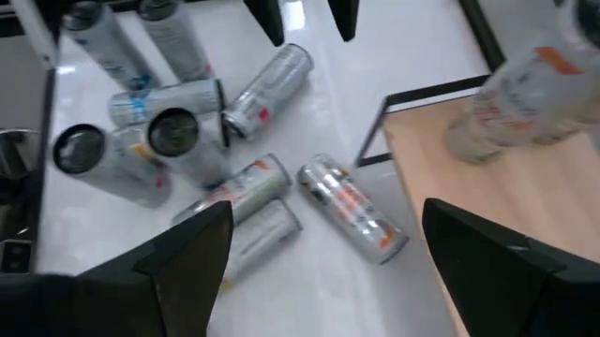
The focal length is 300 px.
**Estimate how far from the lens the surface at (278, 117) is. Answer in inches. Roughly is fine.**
19

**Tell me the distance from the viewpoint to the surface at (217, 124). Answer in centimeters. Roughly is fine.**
42

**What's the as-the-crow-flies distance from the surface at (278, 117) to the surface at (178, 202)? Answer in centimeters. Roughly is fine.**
20

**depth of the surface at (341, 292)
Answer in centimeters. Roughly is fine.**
40

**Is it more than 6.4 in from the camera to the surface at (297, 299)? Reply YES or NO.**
YES

